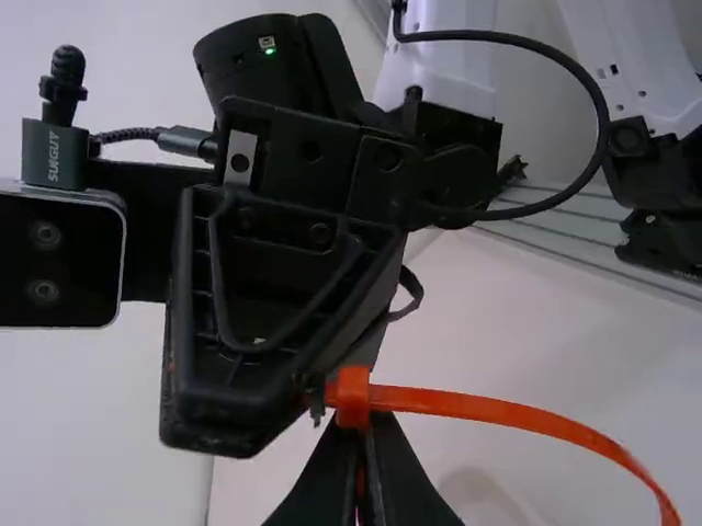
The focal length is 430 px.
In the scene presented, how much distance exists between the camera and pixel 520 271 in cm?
64.9

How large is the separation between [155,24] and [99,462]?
27.79 inches

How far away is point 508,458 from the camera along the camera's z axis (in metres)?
0.427

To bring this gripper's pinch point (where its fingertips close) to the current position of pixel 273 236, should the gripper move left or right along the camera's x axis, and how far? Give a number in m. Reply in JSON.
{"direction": "left", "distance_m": 0.025}

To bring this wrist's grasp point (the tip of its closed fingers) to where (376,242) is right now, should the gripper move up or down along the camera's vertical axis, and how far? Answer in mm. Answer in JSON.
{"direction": "up", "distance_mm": 41}

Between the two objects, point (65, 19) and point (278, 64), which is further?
point (65, 19)

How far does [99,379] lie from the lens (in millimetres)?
739

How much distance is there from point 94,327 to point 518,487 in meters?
0.397

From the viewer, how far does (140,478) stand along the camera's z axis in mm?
652

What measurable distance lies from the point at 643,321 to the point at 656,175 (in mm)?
182

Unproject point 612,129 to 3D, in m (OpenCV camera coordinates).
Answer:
(0.203, -0.111, 0.342)

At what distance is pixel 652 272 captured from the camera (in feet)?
1.517

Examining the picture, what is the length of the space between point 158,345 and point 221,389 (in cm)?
89.2

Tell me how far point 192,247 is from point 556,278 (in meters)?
0.580

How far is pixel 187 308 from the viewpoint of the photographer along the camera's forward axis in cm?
7.6

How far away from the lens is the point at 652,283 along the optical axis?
1.520ft

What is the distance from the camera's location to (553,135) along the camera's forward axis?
0.915m

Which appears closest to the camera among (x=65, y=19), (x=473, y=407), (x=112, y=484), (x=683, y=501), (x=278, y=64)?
(x=473, y=407)

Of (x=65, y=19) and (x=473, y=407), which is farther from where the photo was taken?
(x=65, y=19)

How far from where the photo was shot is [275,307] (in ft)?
0.379

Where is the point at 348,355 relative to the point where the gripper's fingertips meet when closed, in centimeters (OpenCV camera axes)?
(-0.3, -1.4, 0.3)

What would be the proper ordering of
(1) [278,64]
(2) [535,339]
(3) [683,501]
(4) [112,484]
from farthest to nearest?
(4) [112,484] → (2) [535,339] → (3) [683,501] → (1) [278,64]

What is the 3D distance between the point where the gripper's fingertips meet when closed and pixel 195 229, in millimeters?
60

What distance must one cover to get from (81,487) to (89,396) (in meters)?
0.171

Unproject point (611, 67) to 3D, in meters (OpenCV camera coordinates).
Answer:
(0.188, -0.150, 0.317)

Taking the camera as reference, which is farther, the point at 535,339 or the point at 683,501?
the point at 535,339

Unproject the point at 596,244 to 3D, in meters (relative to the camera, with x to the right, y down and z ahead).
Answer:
(0.306, -0.029, 0.552)
